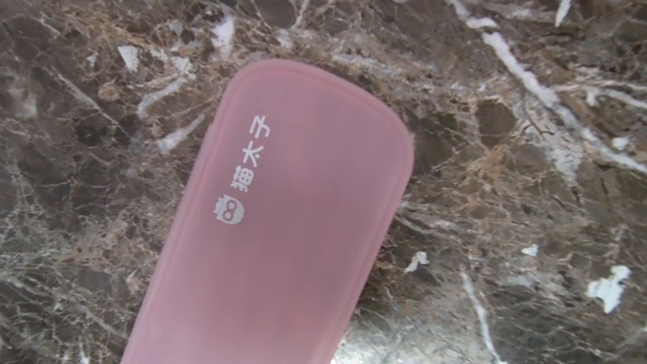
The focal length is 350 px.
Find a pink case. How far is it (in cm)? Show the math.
Location: (271, 288)
Edge pixels: (154, 273), (338, 345)
Size in pixels = √((338 - 154)² + (345 - 273)²) = 198 px
Real size ≈ 7.3 cm
Depth = focal length · real size / size in pixels = 350 · 7.3 / 198 = 12.9 cm
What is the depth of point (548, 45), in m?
0.138
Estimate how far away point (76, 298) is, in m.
0.152
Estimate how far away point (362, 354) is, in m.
0.150
